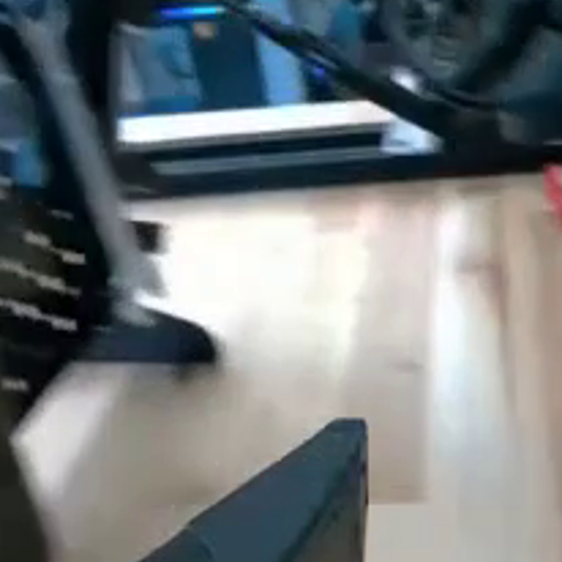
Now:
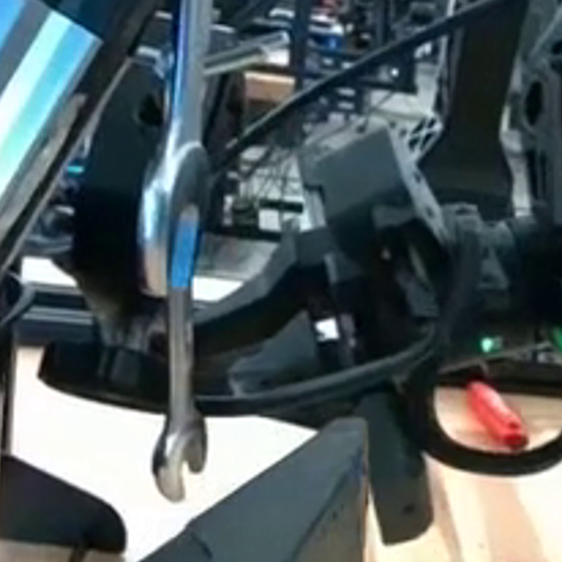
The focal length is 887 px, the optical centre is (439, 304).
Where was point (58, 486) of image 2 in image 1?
[167, 322]
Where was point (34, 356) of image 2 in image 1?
[161, 204]
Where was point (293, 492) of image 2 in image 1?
on the gripper
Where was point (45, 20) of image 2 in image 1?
out of view
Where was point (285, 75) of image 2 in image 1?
out of view
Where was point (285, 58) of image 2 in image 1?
out of view
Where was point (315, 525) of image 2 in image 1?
on the gripper
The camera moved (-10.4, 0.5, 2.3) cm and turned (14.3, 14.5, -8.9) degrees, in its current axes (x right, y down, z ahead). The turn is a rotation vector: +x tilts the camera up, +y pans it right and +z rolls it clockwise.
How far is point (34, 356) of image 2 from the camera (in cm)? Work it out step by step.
Match in image 1: (161, 204)
Lens distortion: small
With the camera's turn undone = (161, 204) rotated by (-14.3, -14.5, 8.9) degrees = (-108, 362)
Parallax in x = -108 − 34 = -142 px
Pixels from centre = -108 − 439 = -547 px
Depth = (focal length × move right − pixels from centre × move ahead) / parallax = (887 × (-10.4) − (-547) × 2.3) / (-142) = (-9224.8 − (-1258.1)) / (-142) = -7966.7 / (-142) = 56.1 cm
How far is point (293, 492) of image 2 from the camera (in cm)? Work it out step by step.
Match in image 1: it moves with the camera, so can't triangulate
Depth ≈ 8.1 cm
